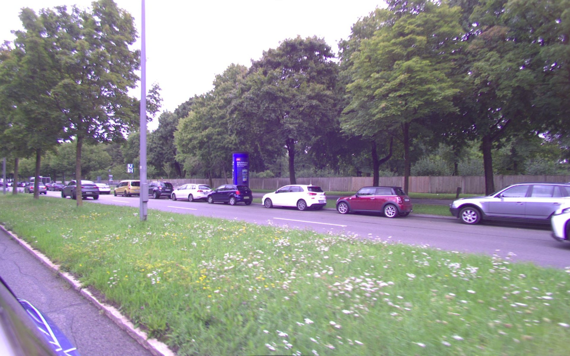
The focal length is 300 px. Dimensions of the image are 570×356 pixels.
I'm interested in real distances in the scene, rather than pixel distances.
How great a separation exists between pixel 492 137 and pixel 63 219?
2382cm

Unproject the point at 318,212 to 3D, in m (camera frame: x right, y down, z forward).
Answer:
(2.08, 1.92, 16.44)

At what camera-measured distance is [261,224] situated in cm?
1034

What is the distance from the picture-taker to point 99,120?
36.9 ft

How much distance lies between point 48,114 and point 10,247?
18.7 feet

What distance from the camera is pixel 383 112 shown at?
45.8 feet

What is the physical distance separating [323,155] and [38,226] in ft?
74.6

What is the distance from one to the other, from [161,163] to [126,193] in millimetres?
41992

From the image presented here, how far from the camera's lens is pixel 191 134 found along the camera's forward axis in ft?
103

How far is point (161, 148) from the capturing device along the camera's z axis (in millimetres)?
69898

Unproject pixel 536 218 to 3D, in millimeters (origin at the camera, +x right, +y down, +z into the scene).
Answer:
(8699, 1372, 10067)

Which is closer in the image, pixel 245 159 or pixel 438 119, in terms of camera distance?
pixel 438 119

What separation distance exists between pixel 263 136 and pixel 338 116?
572 centimetres

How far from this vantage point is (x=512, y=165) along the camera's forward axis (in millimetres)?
44292

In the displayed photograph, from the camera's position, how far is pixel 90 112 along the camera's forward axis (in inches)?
414

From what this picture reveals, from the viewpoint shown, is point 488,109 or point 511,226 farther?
point 488,109

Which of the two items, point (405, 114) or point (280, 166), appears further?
point (280, 166)

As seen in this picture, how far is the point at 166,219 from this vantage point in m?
9.80

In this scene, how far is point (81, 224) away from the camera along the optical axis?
27.8ft

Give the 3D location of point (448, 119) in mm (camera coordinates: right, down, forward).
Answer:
(10254, -3446, 18134)

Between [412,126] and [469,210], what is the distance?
620 centimetres

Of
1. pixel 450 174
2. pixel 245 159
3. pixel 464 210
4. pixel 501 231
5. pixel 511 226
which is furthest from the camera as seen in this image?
pixel 450 174

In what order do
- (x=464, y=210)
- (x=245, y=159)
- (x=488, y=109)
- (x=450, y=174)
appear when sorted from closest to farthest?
(x=464, y=210) → (x=488, y=109) → (x=245, y=159) → (x=450, y=174)
